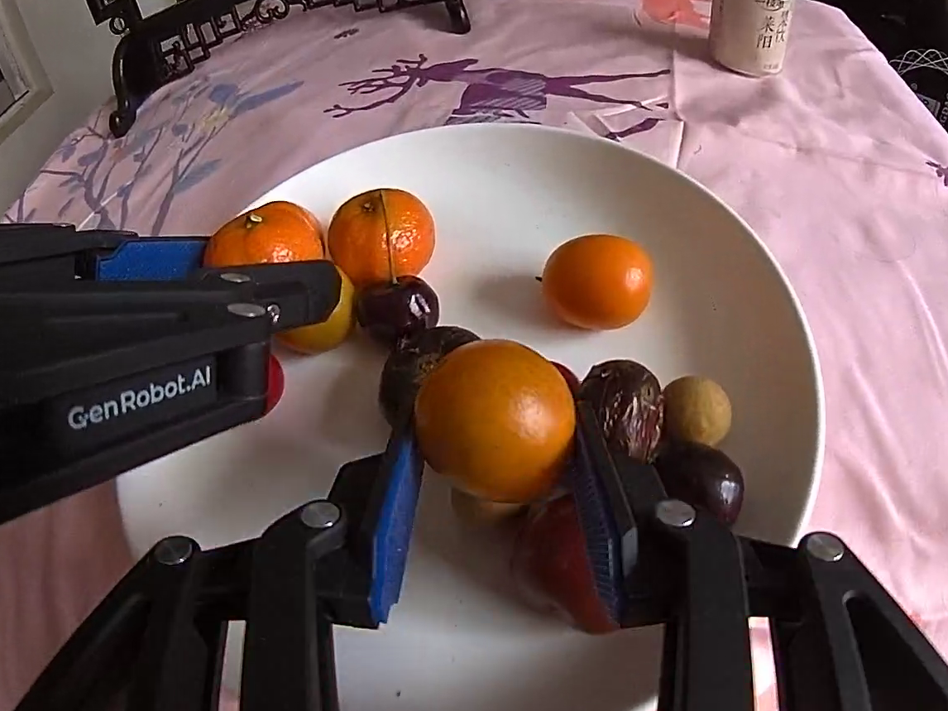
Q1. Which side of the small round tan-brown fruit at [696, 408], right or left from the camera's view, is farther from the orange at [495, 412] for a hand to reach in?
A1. right

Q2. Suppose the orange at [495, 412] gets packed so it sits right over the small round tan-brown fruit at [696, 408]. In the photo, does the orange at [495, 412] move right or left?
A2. right

